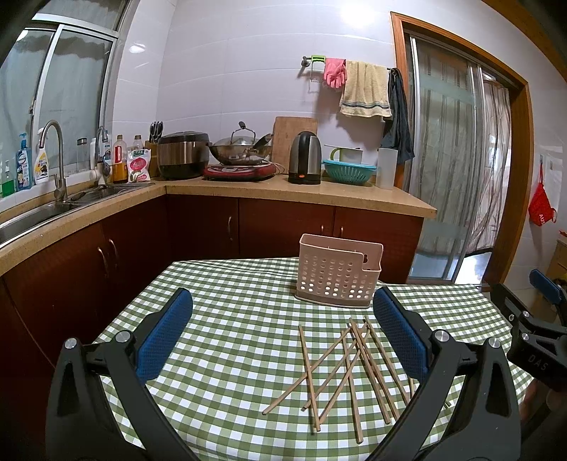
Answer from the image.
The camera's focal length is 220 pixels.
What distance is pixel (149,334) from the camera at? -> 6.9 cm
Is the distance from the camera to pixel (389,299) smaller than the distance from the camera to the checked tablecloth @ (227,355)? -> Yes
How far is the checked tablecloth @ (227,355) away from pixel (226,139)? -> 87.8 cm
